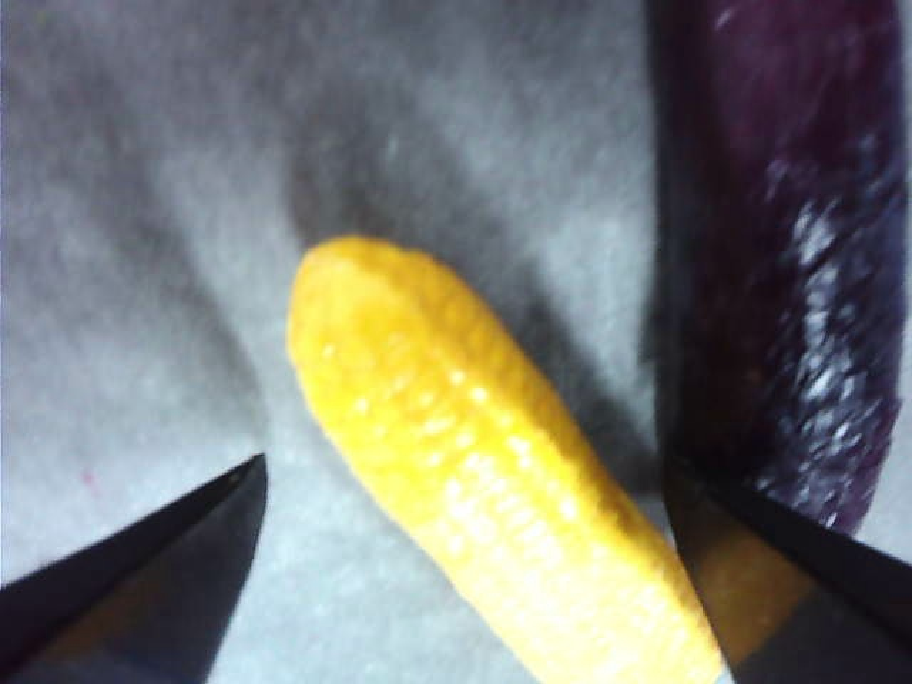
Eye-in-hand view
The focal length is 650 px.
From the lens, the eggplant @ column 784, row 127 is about 9 cm away.
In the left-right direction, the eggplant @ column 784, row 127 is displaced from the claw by 4 cm right.
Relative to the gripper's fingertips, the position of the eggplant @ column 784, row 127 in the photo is higher.
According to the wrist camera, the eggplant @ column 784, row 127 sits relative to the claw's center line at 7 cm up.
